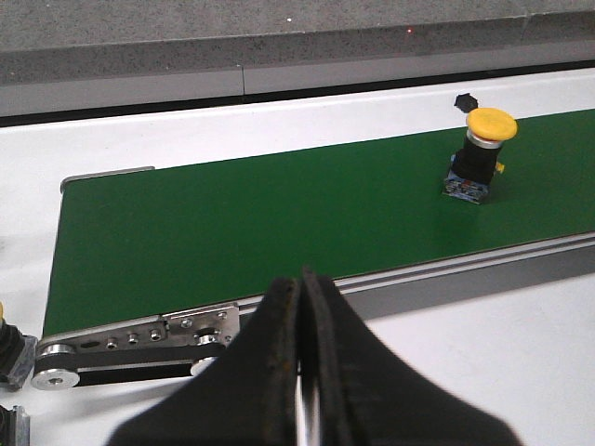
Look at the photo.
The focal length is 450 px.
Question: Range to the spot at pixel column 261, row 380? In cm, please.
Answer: It's about 6.9 cm away.

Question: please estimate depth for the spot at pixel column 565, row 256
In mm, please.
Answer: It's about 423 mm away.

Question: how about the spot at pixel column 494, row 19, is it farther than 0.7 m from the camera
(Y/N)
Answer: N

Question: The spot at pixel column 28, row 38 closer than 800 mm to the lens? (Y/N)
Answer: Y

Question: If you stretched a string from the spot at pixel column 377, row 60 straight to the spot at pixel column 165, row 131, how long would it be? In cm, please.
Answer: Somewhere around 28.7 cm.

